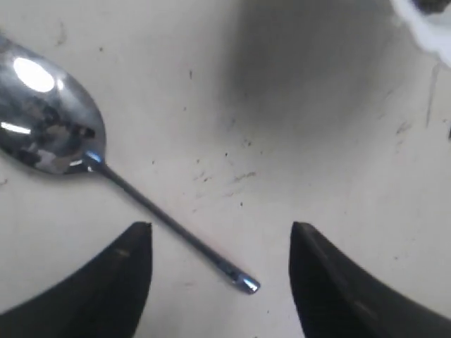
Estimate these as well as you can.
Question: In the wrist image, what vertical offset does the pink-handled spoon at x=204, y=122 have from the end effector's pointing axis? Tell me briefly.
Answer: I can't see the pink-handled spoon here.

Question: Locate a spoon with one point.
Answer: x=53, y=134

